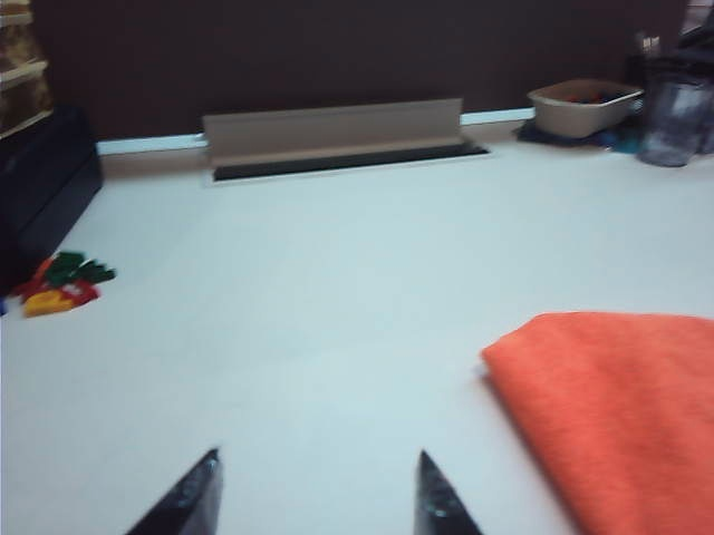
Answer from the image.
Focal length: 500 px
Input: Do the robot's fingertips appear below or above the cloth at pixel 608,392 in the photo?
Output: Below
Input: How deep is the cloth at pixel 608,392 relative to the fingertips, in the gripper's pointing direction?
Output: About 15.3 centimeters
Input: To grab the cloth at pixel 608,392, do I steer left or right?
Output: Right
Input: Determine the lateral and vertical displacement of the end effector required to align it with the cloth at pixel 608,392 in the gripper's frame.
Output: Right by 14.4 centimeters, down by 12.0 centimeters
